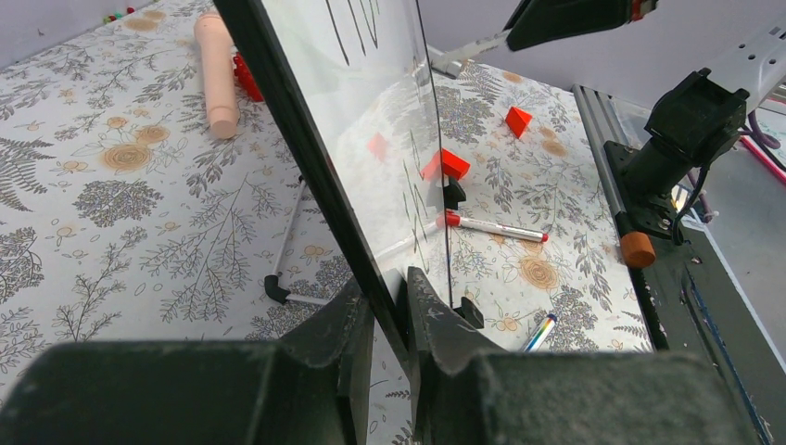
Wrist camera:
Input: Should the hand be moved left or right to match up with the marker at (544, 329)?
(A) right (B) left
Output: (A)
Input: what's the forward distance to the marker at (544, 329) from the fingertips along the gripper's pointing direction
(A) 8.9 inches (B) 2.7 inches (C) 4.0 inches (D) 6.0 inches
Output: (B)
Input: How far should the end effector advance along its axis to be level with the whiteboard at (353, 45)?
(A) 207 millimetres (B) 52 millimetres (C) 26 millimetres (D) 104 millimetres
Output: (C)
